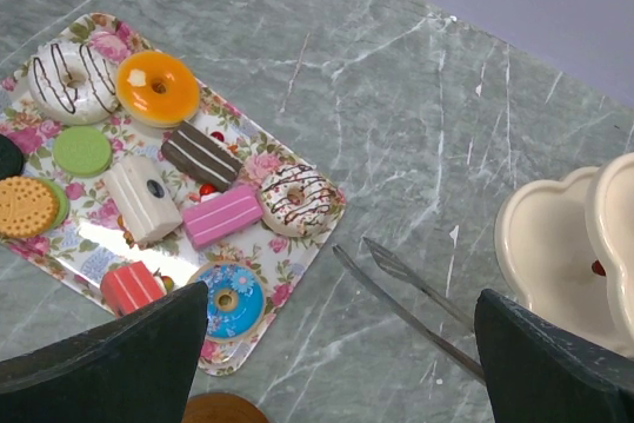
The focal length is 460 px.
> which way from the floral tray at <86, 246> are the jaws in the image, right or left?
Right.
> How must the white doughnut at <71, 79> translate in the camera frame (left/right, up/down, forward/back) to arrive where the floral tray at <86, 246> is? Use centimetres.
Right by 1.0 cm, down by 13.9 cm, forward by 0.6 cm.
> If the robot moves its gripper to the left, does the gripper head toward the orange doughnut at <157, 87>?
Yes.
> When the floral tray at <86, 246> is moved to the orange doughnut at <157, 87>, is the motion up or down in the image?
Up.
